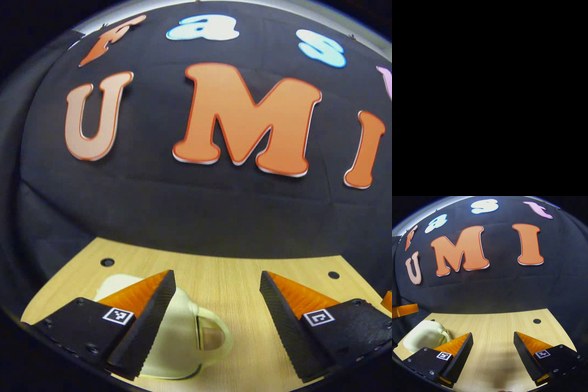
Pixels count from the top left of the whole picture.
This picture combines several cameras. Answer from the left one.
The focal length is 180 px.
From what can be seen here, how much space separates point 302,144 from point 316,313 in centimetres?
39.3

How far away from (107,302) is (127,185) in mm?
363

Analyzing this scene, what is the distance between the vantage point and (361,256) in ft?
1.582

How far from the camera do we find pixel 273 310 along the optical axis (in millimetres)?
90

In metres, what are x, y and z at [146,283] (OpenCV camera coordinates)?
(-0.041, 0.077, 0.117)

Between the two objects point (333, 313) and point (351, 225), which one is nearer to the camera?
point (333, 313)

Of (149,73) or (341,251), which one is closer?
(149,73)

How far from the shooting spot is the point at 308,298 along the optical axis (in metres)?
0.078

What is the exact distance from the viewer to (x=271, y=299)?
0.100m

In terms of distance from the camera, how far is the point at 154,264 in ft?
1.454

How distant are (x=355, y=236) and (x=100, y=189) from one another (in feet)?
2.993

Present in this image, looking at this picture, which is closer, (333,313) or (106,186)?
(333,313)

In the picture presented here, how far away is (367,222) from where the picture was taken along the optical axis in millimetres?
417

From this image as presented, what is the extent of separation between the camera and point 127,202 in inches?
17.32

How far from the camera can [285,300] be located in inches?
3.27

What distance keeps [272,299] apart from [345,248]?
667mm

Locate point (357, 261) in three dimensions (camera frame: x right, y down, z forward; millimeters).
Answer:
(748, 353, 494)

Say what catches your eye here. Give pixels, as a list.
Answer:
- small cream suitcase (182, 337)
- wooden table (231, 283)
